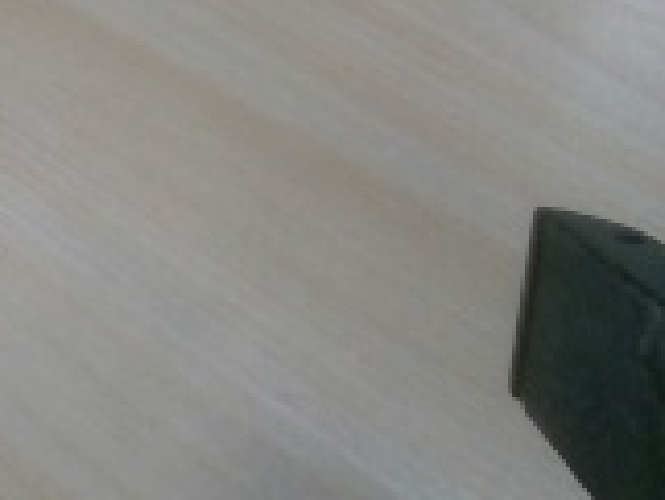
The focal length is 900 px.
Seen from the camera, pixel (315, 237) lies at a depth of 0.170 m.
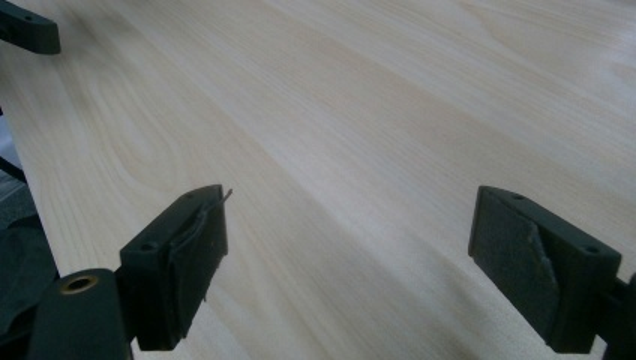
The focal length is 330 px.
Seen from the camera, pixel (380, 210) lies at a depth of 0.140 m.
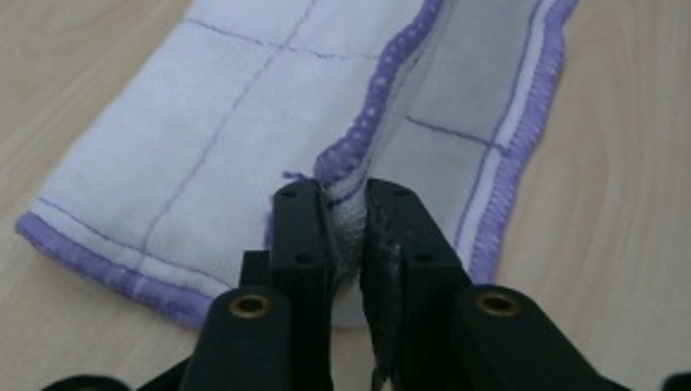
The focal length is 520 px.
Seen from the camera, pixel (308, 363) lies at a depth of 0.077 m.
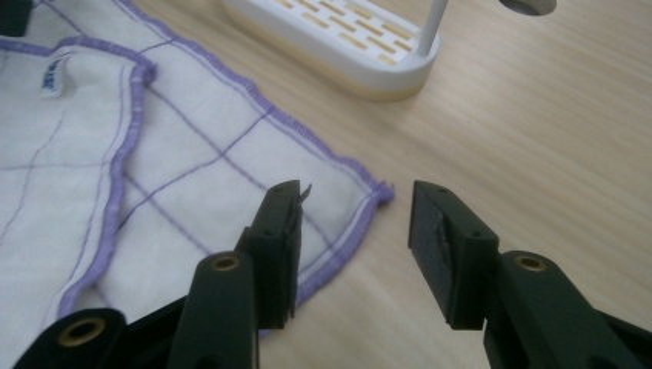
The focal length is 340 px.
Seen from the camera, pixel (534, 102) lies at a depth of 0.219 m.
